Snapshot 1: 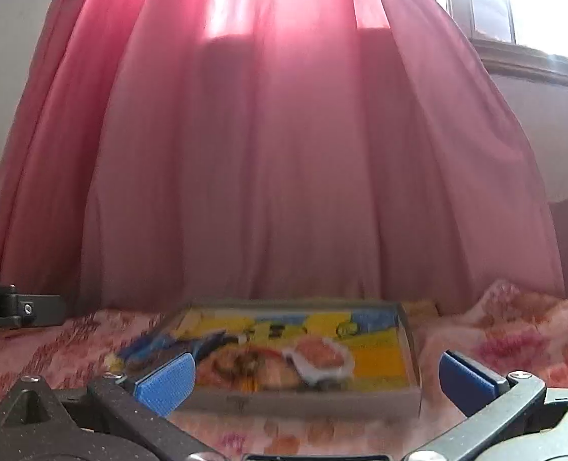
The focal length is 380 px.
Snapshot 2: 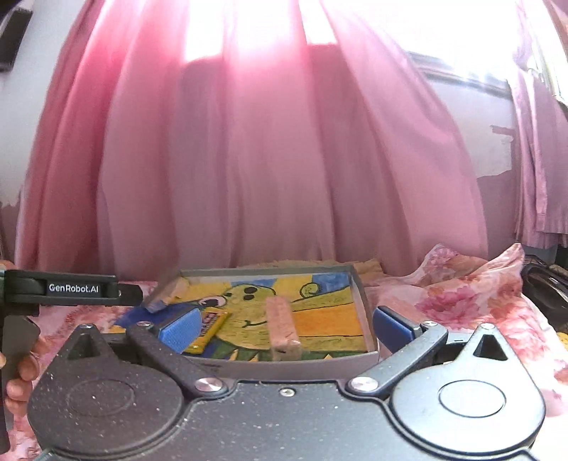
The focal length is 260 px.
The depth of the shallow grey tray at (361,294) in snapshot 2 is 382 millimeters.
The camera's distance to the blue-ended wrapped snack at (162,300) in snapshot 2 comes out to 429 millimeters.
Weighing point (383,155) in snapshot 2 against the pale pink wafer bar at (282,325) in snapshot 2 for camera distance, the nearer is the pale pink wafer bar at (282,325) in snapshot 2.
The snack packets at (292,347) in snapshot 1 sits 412 millimeters from the camera.
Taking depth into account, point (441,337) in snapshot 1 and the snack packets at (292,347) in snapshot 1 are 195 millimeters apart.
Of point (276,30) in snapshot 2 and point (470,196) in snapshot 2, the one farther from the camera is point (276,30) in snapshot 2.
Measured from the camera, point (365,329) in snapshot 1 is 527 millimeters away.
